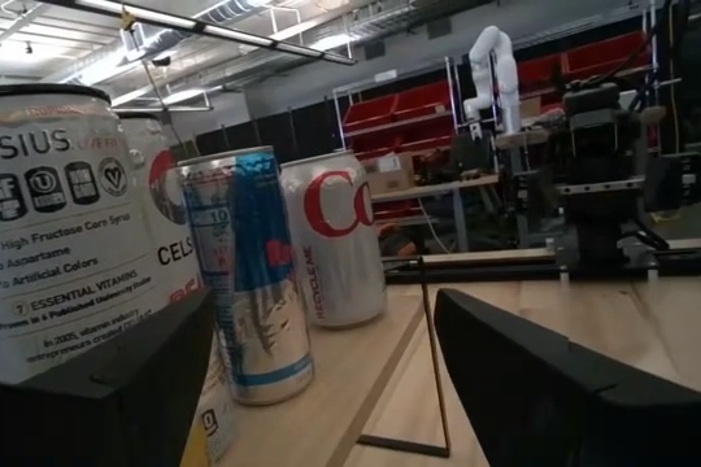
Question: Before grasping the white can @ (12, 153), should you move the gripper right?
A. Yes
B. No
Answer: B

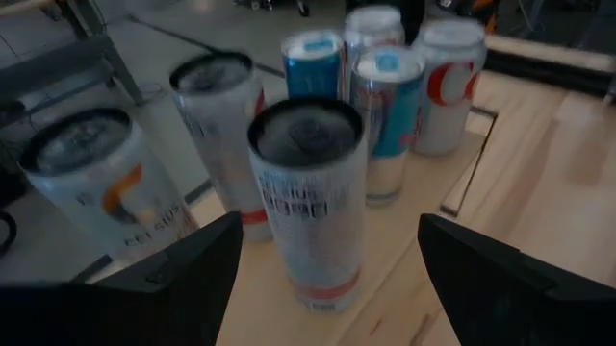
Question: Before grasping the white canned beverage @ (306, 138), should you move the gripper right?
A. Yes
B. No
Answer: B

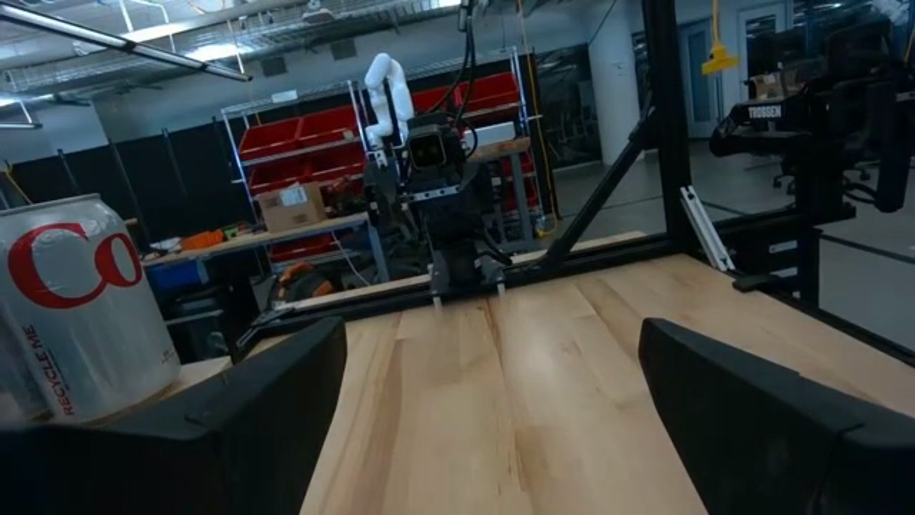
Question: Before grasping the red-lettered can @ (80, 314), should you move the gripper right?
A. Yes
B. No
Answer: B

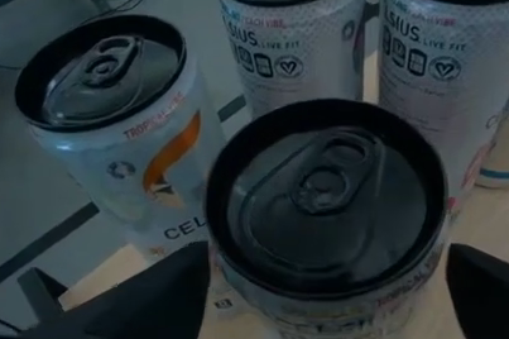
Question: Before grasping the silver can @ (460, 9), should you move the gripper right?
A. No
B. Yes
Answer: B

